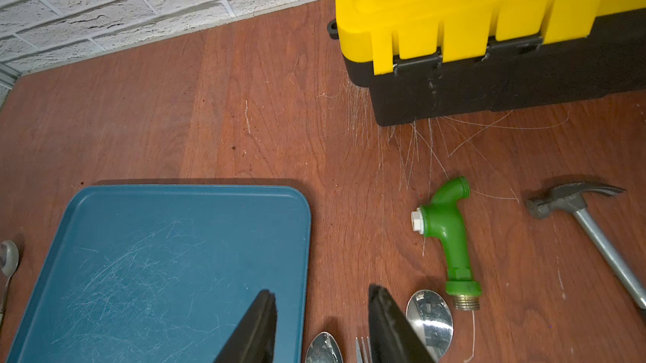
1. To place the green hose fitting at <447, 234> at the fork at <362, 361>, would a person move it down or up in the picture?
down
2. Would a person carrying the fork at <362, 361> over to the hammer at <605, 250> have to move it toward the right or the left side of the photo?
right
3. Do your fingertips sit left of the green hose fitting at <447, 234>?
Yes.
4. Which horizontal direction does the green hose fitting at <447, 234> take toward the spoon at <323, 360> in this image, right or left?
left
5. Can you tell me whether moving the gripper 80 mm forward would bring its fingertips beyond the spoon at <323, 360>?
Yes.
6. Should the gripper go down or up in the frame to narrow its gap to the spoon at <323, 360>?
down
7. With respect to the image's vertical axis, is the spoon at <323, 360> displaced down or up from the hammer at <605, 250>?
down
